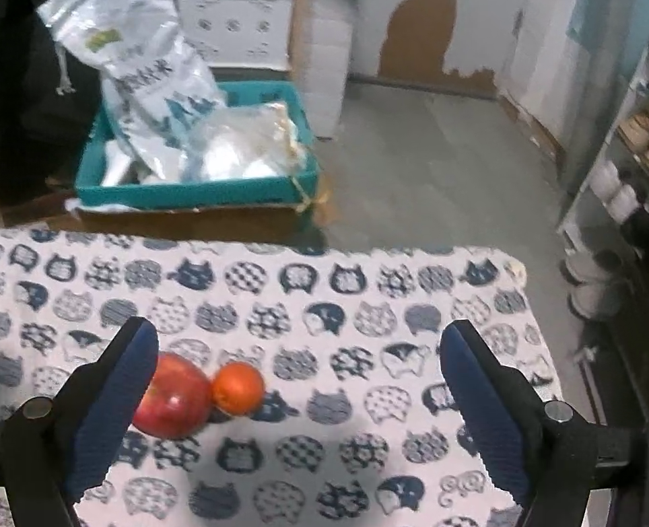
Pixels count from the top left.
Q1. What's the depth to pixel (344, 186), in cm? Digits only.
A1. 114.4

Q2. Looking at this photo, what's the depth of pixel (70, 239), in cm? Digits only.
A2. 39.7

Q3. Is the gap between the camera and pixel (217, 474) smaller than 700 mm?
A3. yes

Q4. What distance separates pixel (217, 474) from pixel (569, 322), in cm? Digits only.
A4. 92.9

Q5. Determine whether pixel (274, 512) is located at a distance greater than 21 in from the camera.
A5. no

